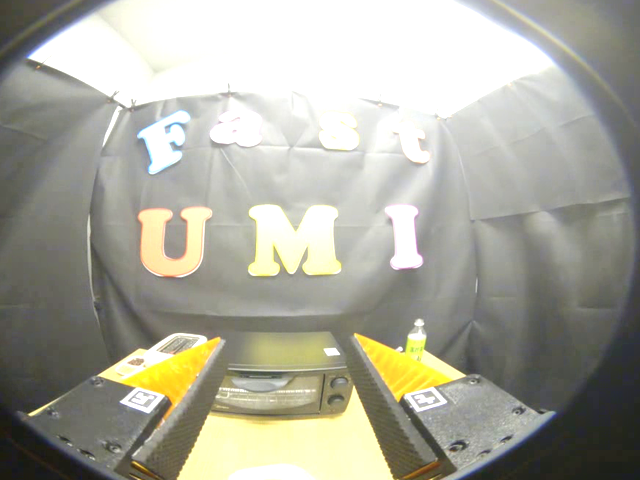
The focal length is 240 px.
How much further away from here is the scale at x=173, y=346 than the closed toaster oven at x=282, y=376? 0.099 meters.
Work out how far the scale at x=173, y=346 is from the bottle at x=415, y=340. 0.684 meters.
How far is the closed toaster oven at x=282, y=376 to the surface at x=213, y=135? 1.058 meters.
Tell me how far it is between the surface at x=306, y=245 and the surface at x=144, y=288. 0.675 meters.
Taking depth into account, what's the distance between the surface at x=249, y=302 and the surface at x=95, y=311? 0.746 meters.
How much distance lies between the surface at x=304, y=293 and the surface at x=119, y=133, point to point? 1.285 meters.
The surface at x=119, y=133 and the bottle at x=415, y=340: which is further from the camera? The surface at x=119, y=133.
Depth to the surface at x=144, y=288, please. 0.710 meters.
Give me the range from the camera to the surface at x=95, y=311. 0.616 meters.
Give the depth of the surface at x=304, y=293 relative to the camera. 0.837 meters.
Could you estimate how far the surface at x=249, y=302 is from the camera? 0.792 meters.
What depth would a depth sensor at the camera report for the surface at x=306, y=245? 0.878 meters.
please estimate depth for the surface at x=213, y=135 0.877 meters.
